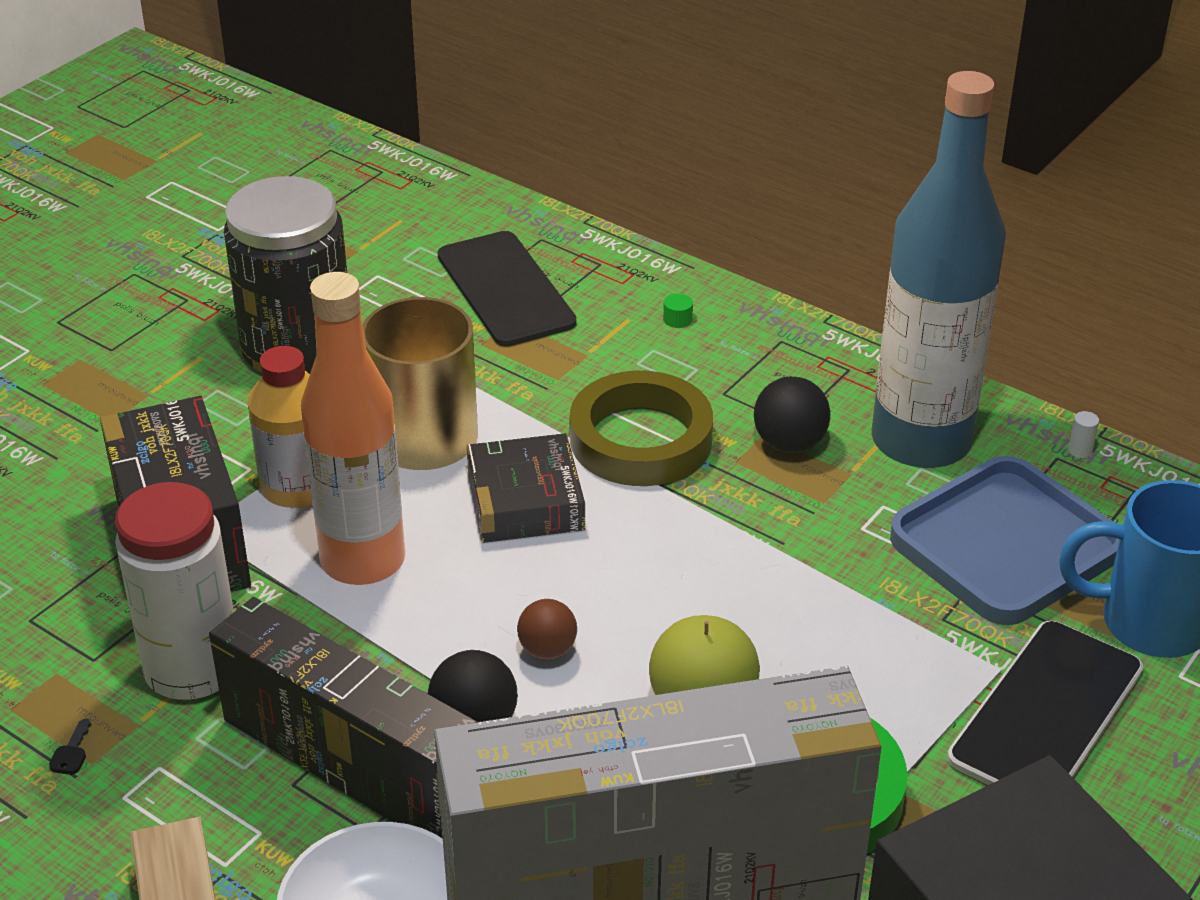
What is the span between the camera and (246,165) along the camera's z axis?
1784 mm

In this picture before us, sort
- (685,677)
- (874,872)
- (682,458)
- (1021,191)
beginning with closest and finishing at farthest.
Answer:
(874,872)
(685,677)
(682,458)
(1021,191)

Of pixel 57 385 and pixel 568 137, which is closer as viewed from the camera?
pixel 57 385

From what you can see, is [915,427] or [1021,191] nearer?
[915,427]

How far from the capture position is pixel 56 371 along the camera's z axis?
1554 millimetres

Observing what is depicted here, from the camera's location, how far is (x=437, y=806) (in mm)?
1169

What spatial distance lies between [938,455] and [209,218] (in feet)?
2.206

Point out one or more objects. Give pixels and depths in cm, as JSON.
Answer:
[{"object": "bottle", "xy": [280, 428], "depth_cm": 138.2}, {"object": "box", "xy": [525, 487], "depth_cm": 140.6}]

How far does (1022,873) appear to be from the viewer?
1.116m

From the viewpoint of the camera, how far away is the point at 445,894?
1.160 metres

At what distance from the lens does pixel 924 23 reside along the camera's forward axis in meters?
3.798

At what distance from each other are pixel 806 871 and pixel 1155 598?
1.469 feet

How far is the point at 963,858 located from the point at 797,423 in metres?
0.410

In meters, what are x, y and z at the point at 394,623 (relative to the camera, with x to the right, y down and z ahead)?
(-0.139, 0.117, 1.341)

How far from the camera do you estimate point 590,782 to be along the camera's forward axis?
0.878m

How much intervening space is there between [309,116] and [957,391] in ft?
2.387

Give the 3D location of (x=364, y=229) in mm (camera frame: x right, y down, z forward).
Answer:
(-202, -189, 1706)

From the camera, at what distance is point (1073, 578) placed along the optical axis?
1.327 meters
